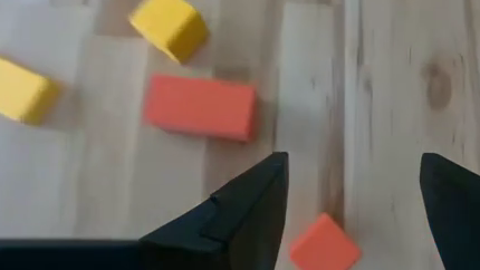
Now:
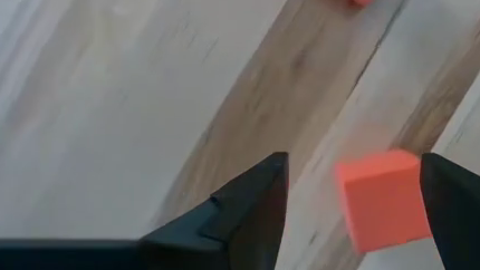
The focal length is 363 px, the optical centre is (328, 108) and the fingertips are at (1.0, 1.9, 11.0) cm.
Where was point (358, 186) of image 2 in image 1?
[300, 251]
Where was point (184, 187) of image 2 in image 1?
out of view
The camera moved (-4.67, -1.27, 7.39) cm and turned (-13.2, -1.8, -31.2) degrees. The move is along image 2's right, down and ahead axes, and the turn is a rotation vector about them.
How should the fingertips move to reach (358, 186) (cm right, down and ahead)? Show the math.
Same point in image 1: (300, 251)
Lens distortion: small
With the camera's turn undone = (300, 251) rotated by (13.2, 1.8, 31.2) degrees = (268, 135)
Parallax in x = 268 - 358 = -90 px
Pixels from centre = 268 - 328 = -60 px
Depth = (focal length * move right - pixels from centre * move ahead) / parallax = (363 * (-4.67) - (-60) * 7.39) / (-90) = (-1695.21 - (-443.4)) / (-90) = -1251.81 / (-90) = 13.9 cm
Right of the camera = (x - centre x) * depth / focal length = (358 - 328) * 13.9 / 363 = 1.1 cm
Down from the camera = (y - centre y) * depth / focal length = (186 - 108) * 13.9 / 363 = 3.0 cm
From the fingertips = (right, down, depth) - fingertips = (1.1, 3.0, 13.9) - (1.0, 1.9, 11.0) = (0.1, 1.1, 2.9) cm
Between the fingers? no
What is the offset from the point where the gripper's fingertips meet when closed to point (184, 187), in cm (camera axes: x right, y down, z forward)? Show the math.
Same point in image 1: out of view, so can't triangulate
Depth: about 15.3 cm
Right of the camera = (x - centre x) * depth / focal length = (184 - 328) * 15.3 / 363 = -6.1 cm
Down from the camera = (y - centre y) * depth / focal length = (187 - 108) * 15.3 / 363 = 3.3 cm
From the fingertips = (right, down, depth) - fingertips = (-6.1, 3.3, 15.3) - (1.0, 1.9, 11.0) = (-7.1, 1.4, 4.3) cm
Between the fingers? no
